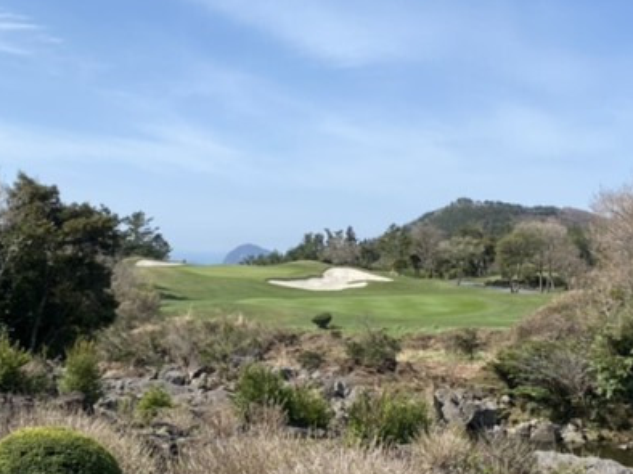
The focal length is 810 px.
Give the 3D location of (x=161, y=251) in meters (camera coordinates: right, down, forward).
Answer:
(-15.12, 1.46, 78.04)

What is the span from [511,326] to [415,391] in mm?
11742

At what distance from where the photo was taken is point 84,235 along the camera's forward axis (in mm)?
22906

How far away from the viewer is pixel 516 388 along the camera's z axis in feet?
75.4

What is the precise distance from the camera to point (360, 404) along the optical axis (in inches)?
538

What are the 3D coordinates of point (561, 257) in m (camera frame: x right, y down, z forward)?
(16.41, 1.46, 55.00)

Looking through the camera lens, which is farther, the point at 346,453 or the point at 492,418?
the point at 492,418

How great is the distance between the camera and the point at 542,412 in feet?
73.7

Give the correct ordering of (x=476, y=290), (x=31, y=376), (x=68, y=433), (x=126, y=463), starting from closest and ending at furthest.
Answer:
(x=68, y=433) < (x=126, y=463) < (x=31, y=376) < (x=476, y=290)

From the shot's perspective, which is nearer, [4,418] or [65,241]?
[4,418]

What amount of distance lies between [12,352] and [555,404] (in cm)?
1430

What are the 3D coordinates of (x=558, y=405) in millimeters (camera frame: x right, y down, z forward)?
(6595, 4631, 22230)

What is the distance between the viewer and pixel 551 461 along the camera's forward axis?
1330 centimetres

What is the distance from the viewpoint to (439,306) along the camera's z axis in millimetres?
43624

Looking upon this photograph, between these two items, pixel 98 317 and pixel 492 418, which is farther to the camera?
pixel 98 317

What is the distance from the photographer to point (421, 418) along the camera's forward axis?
13135mm

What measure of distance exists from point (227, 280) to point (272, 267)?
1436 centimetres

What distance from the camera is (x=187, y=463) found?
9.54 m

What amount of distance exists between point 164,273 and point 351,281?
12.8 meters

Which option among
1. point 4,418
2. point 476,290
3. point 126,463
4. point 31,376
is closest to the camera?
point 126,463

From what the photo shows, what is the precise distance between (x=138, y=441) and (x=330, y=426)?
14.6 feet

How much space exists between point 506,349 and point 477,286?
36.5 metres

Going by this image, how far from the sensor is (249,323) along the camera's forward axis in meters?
30.9
